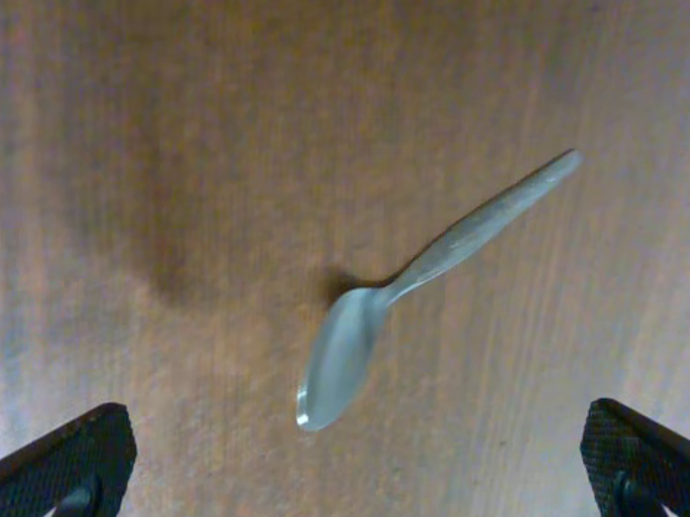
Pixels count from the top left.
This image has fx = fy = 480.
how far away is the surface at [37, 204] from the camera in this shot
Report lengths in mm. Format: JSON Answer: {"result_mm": 99}
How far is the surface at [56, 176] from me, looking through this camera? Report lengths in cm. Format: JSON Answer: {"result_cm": 9.9}
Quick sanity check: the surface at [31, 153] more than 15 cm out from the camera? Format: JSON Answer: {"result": false}
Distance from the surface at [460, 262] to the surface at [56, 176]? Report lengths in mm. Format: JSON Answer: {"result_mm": 116}
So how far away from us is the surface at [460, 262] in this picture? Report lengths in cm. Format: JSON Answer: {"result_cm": 15.8}
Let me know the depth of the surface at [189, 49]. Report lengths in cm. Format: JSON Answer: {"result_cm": 10.2}
